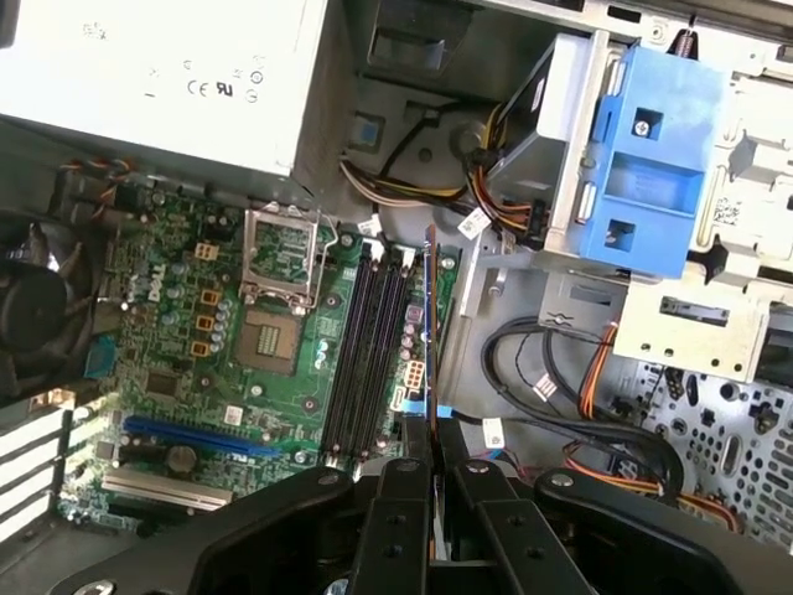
Prompt: At what distance from the camera does the blue drive caddy appear, in centimeters?
Response: roughly 18.6cm

Prompt: To grasp the blue drive caddy, what opening width is needed, in centimeters?
Response: roughly 4.5cm

Prompt: the empty processor socket how wide
In centimeters, please.
Response: roughly 4.0cm

Prompt: How far does the blue drive caddy extend at its longest, in centimeters?
Response: roughly 8.1cm

Prompt: Find the distance between the empty processor socket and the camera. In centimeters, please.
Response: roughly 33.9cm

